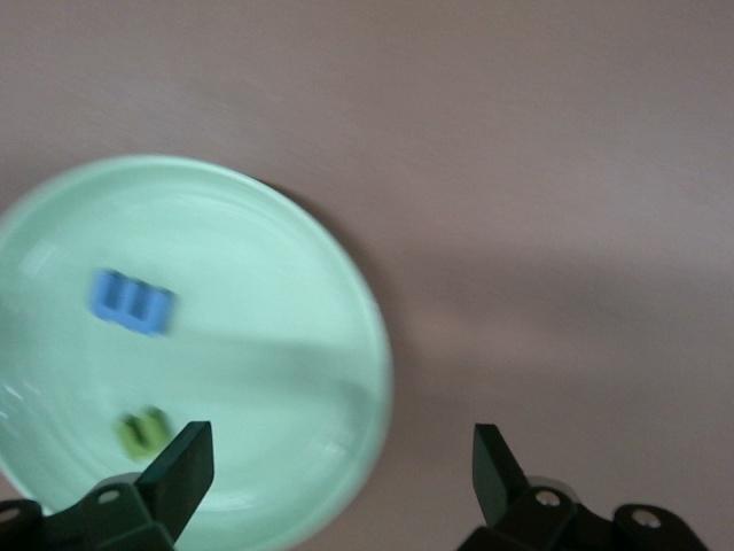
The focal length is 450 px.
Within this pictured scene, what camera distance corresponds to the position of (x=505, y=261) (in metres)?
0.219

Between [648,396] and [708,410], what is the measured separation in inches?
1.28

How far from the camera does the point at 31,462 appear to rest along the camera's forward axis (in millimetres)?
221

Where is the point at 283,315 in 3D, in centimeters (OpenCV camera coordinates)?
(-4.3, 1.7, 22.1)

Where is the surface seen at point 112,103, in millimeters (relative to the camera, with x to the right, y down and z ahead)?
(-124, -85, 212)

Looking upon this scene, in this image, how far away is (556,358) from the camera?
227 mm

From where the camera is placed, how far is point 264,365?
226 mm

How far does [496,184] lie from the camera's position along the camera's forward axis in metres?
0.212

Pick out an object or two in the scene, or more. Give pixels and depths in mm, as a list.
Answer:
- small green letter (143, 434): 231 mm
- blue m-like letter (131, 301): 214 mm
- green plate (344, 299): 207 mm

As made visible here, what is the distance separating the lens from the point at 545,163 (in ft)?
0.689

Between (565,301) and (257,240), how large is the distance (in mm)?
155

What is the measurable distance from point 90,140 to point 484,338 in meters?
0.218

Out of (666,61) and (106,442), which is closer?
(666,61)

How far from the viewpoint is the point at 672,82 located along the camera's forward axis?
202mm

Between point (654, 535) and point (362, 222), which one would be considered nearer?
point (654, 535)

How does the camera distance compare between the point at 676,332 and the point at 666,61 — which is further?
the point at 676,332

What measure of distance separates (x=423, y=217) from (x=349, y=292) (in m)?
0.052

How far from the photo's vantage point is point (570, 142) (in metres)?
0.208
